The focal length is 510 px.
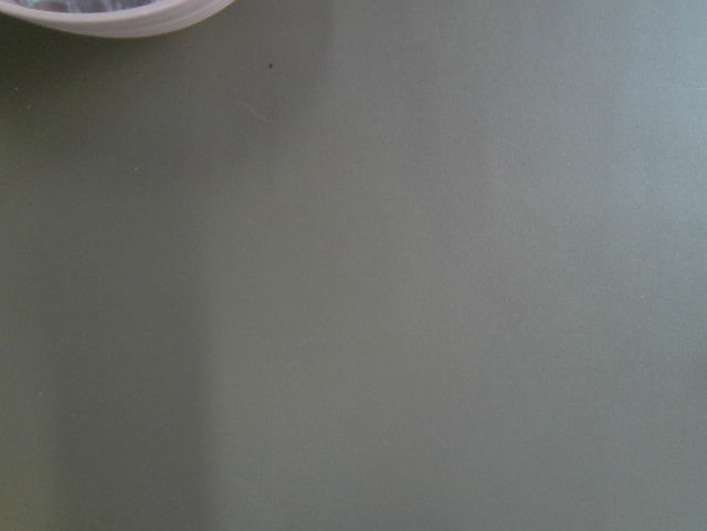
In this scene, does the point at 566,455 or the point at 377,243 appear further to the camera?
the point at 566,455

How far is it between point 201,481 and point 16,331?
0.140 metres

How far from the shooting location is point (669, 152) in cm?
32.4

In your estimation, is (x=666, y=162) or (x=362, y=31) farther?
(x=666, y=162)

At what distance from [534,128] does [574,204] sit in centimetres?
5.4

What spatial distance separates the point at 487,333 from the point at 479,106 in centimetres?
14.0

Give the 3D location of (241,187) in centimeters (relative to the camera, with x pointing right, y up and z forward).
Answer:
(-6.7, 4.5, 30.1)

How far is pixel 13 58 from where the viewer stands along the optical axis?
11.19 inches

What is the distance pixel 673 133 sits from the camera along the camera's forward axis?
12.72 inches

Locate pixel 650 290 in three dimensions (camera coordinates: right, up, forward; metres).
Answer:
(0.191, -0.017, 0.330)

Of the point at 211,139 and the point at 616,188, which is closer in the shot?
the point at 211,139

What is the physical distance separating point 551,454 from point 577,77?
23.9cm

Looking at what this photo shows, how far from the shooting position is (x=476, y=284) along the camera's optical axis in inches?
12.55

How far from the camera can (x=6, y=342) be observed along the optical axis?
0.295 meters

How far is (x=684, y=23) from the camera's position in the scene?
31.9 cm

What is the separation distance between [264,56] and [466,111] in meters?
0.124

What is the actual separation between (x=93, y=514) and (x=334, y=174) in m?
0.252

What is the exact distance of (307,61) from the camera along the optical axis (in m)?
0.299

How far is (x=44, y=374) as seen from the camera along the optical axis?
0.299 metres

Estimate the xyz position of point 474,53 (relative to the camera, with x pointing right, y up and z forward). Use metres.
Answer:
(0.072, 0.127, 0.308)

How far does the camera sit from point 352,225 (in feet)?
1.013
